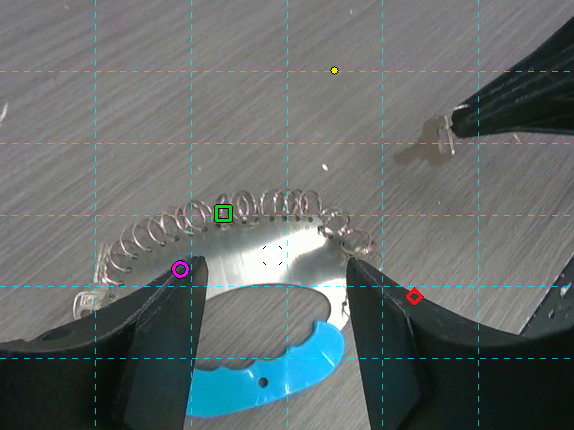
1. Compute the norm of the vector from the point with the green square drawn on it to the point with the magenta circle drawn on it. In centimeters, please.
14.2
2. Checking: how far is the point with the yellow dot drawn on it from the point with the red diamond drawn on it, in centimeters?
27.2
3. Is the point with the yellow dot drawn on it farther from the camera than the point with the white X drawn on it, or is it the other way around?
point with the yellow dot drawn on it
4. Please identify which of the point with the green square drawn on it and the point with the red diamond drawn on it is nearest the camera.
point with the red diamond drawn on it
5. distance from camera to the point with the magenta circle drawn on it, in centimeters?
12.4
